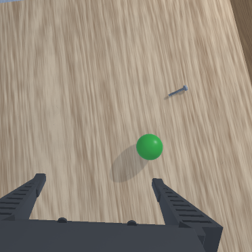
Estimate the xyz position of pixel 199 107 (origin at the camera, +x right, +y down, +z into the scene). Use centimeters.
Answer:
(12.0, -3.2, 36.3)

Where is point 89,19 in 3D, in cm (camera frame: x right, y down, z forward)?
(-6.6, -19.2, 36.6)

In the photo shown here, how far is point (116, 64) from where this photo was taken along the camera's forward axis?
360 millimetres

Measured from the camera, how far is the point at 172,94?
0.355 metres

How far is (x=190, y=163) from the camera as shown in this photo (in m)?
0.350

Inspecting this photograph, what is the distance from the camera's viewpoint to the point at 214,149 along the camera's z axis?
14.02 inches

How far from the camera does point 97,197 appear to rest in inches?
12.98

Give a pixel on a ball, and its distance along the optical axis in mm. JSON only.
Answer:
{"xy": [149, 147], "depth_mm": 307}

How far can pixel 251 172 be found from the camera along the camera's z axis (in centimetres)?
35.7

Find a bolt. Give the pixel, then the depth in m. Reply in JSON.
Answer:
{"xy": [183, 88], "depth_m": 0.358}

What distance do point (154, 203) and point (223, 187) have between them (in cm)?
11.0

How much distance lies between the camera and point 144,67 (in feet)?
1.192

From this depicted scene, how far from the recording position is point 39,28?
13.99 inches
